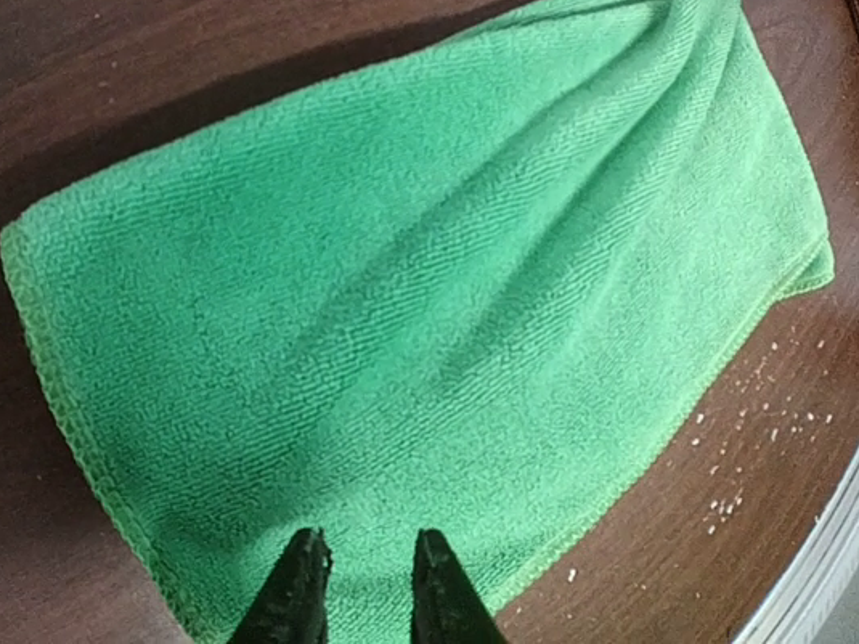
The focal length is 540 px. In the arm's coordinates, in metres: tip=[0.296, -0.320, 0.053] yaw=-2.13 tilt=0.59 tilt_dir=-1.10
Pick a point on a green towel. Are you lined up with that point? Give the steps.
Green towel: pixel (435, 289)
Where the gripper would land: (333, 511)
Offset right in the picture ≈ 0.025 m
Offset up in the picture ≈ 0.052 m
Picture right, in the arm's axes = (cos(yaw), sin(yaw)) = (cos(-2.13), sin(-2.13)) = (-0.531, -0.848)
Picture up, in the arm's axes = (-sin(yaw), cos(yaw)) = (0.848, -0.531)
Move = offset right × picture right + offset up × picture up = 0.025 × (-0.531, -0.848) + 0.052 × (0.848, -0.531) = (0.031, -0.049) m
Target = tip + move = (0.296, -0.320) + (0.031, -0.049) = (0.327, -0.369) m
Length of the move = √(0.031² + (-0.049)²) = 0.058 m
Lined up (within 0.02 m)? 0.058 ≥ 0.02, so no
